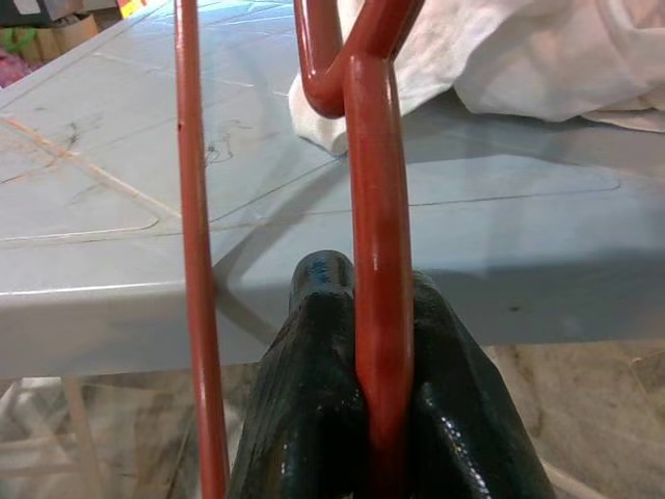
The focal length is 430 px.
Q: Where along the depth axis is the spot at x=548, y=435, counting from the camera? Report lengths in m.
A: 0.822 m
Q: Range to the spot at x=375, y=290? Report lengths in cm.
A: 5.8 cm
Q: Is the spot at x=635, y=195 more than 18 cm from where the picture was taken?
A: No
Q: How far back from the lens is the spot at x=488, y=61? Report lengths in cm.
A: 14.5 cm
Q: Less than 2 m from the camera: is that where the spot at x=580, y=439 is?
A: Yes
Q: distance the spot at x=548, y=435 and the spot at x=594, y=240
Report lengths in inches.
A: 34.2 in
